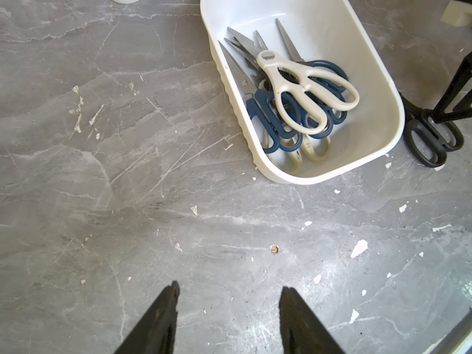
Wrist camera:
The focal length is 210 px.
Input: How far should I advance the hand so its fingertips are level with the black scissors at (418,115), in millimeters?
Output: 215 mm.
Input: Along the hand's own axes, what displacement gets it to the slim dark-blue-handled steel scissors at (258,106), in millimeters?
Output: 40 mm right / 50 mm up / 195 mm forward.
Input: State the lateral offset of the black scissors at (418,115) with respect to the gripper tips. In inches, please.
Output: 9.9 in right.
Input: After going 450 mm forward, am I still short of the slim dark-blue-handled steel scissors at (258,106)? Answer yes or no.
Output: No.
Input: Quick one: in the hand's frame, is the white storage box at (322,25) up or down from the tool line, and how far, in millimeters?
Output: 136 mm up.
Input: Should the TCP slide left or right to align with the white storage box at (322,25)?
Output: Right.
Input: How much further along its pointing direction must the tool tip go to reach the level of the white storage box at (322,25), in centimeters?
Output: 27.4 cm.
